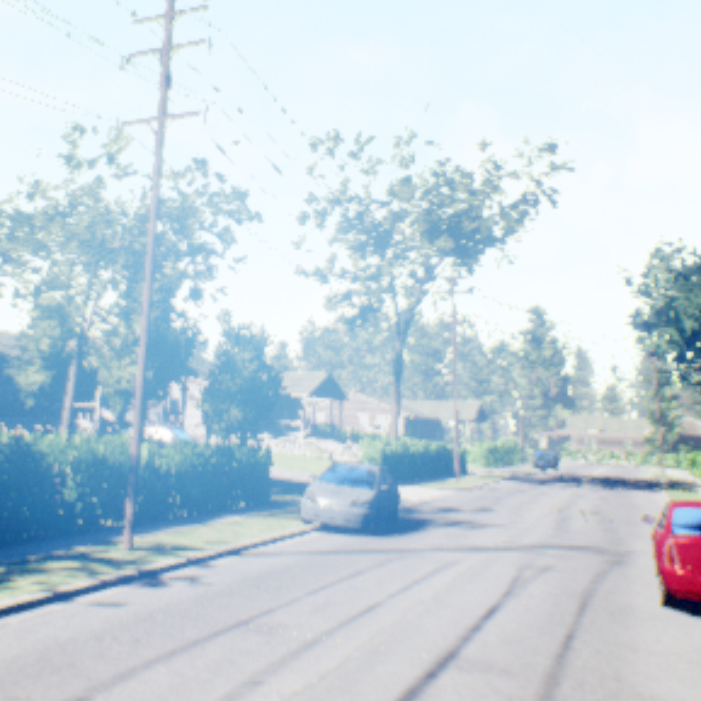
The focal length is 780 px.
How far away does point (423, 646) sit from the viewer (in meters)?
10.5

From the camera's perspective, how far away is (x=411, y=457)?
150ft

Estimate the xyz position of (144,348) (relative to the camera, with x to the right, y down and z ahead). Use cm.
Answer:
(-429, -9, 1563)

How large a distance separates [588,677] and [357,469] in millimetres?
13054

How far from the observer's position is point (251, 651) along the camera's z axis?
31.4ft

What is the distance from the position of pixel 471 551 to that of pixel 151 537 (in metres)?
7.26

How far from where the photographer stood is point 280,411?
7909 cm

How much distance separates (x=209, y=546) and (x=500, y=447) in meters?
64.0

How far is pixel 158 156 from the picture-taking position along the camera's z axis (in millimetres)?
16010

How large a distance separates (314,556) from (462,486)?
1034 inches

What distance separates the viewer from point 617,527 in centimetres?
2694

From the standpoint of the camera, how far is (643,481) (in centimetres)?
6294

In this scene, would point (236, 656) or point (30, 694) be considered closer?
point (30, 694)

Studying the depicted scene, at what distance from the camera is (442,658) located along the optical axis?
32.9 feet

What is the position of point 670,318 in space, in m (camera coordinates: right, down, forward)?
(15.67, -1.99, 42.18)

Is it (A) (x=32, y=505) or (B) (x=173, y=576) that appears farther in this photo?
(A) (x=32, y=505)

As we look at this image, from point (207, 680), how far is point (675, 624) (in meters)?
7.76

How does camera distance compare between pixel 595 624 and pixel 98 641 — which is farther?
pixel 595 624

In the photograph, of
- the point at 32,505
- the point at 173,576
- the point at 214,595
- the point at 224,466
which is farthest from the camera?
the point at 224,466

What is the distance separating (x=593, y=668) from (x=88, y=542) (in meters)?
9.89

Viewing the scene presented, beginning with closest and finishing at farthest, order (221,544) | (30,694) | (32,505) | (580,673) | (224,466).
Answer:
1. (30,694)
2. (580,673)
3. (32,505)
4. (221,544)
5. (224,466)

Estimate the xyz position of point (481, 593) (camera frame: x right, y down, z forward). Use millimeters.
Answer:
(2018, 3897, 14309)

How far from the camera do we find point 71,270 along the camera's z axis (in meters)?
20.0
